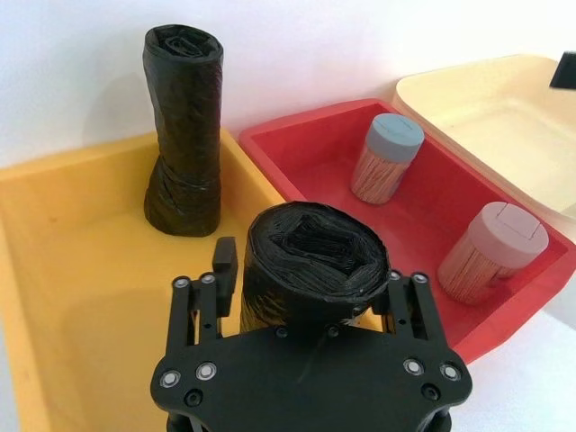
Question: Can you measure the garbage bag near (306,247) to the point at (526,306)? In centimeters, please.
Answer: ~18.9 cm

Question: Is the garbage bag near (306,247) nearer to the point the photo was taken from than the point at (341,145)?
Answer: yes

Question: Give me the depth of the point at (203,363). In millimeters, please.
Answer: Roughly 110 mm.

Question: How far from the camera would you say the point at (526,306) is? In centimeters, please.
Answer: Depth: 23.8 cm.

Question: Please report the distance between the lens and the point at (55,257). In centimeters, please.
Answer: The camera is 27.7 cm from the point at (55,257).

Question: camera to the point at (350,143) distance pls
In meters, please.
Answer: The point at (350,143) sits about 0.422 m away.

